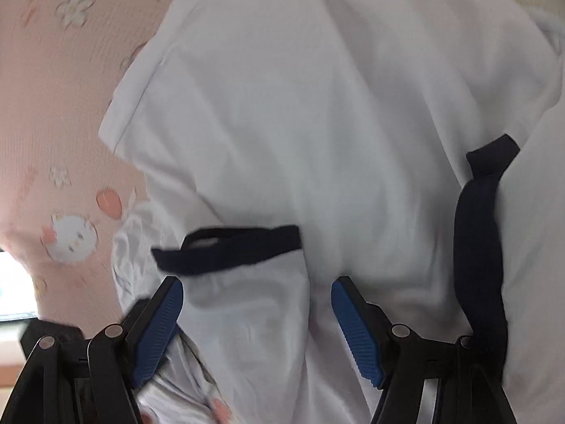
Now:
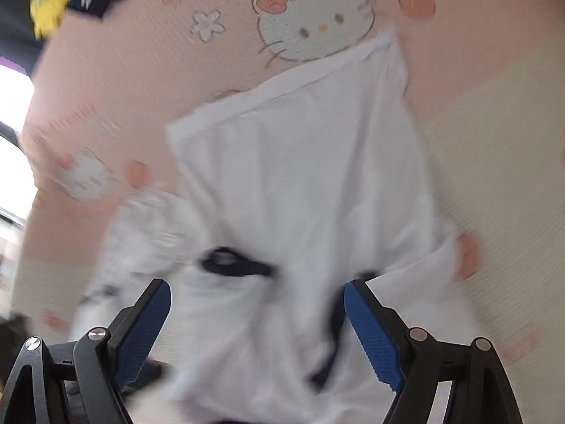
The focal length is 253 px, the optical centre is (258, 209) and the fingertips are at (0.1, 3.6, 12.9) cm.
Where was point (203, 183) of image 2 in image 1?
[160, 166]
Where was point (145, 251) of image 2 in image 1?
[148, 283]
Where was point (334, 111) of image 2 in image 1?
out of view
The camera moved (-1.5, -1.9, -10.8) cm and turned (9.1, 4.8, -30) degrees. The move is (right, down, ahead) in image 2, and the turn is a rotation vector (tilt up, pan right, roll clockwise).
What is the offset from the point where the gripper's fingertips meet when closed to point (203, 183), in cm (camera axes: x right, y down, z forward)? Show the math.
Same point in image 1: (160, 166)
Lens distortion: small
Without the rotation = (160, 166) rotated by (-9.1, -4.8, 30) degrees = (164, 156)
Parallax in x = 164 − 203 = -39 px
Pixels from centre = 164 − 258 = -94 px
Depth = (focal length × move right − pixels from centre × move ahead) / parallax = (253 × (-1.5) − (-94) × (-10.8)) / (-39) = (-379.5 − 1015.2) / (-39) = -1394.7 / (-39) = 35.8 cm
Right of the camera = (x − centre x) × depth / focal length = (203 − 258) × 35.8 / 253 = -7.8 cm
Down from the camera = (y − centre y) × depth / focal length = (183 − 209) × 35.8 / 253 = -3.7 cm
Offset = (right, down, depth) − fingertips = (-7.8, -3.7, 35.8) − (0.1, 3.6, 12.9) = (-7.9, -7.3, 22.9) cm
If I closed now, would that point be between the fingertips? no
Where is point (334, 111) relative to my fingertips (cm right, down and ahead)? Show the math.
Same point in image 1: out of view, so can't triangulate
Estimated depth ≈ 26.6 cm
Right of the camera ≈ 8.7 cm
Down from the camera ≈ -11.3 cm
Offset = (right, down, depth) − fingertips = (8.7, -11.3, 26.6) − (0.1, 3.6, 12.9) = (8.6, -14.9, 13.7) cm
If I closed now, would that point be between the fingertips? no
